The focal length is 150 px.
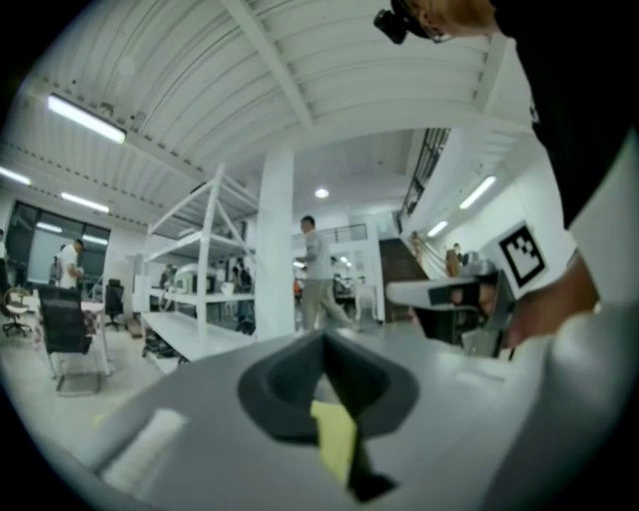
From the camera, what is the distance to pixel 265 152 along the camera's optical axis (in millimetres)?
1592

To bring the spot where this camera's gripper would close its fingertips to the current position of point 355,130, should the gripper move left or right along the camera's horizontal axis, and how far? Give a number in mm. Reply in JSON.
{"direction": "right", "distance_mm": 378}

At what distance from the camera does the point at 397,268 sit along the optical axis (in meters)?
3.974

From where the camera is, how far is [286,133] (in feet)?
4.708

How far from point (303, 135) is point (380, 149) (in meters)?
4.967

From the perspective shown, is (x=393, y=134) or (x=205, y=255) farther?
(x=393, y=134)

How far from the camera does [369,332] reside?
216.6 centimetres

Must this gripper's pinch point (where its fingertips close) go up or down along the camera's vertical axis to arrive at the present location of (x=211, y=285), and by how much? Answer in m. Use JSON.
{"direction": "down", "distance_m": 0.204}

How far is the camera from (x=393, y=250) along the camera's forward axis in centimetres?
500.0

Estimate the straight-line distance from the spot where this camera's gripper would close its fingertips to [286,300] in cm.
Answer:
117.6

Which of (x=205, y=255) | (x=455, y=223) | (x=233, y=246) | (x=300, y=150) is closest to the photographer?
(x=205, y=255)

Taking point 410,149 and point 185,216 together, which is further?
point 410,149

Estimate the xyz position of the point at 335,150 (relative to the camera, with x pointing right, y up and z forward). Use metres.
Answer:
(0.588, 3.889, 4.827)

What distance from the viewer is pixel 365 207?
22.904ft

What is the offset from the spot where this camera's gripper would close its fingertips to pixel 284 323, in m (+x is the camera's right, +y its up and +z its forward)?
(-0.296, -0.492, 1.027)

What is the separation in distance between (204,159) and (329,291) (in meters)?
2.655

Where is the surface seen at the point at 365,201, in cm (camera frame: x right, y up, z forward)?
(210.0, 252.6, 648.4)

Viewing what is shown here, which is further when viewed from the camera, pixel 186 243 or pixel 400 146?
pixel 400 146

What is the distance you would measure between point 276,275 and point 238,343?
675mm

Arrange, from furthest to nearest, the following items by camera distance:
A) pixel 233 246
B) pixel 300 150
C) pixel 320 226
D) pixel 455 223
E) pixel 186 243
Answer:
1. pixel 320 226
2. pixel 455 223
3. pixel 300 150
4. pixel 233 246
5. pixel 186 243

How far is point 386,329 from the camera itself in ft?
7.164

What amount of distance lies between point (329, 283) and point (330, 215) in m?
5.991

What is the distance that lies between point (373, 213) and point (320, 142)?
20.476 ft

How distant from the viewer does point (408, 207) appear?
16.105ft

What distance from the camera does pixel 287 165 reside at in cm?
144.3

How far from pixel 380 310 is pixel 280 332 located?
2143 mm

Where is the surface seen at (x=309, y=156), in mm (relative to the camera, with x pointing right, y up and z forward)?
(-407, 3773, 5046)
